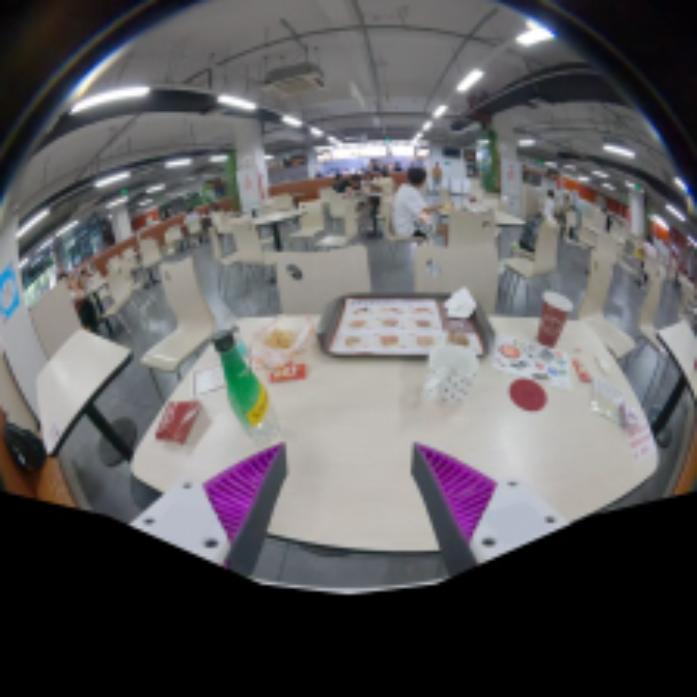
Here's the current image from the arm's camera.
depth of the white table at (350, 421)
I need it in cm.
approx. 48.1 cm
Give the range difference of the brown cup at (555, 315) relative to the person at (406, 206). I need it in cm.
approx. -177.4 cm
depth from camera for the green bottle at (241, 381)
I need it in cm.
approx. 35.8 cm
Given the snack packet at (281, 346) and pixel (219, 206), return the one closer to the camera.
the snack packet at (281, 346)
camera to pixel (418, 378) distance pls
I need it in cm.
approx. 55.5 cm
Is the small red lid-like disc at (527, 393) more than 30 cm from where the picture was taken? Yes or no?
yes
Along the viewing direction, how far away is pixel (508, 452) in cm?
approx. 38.0 cm
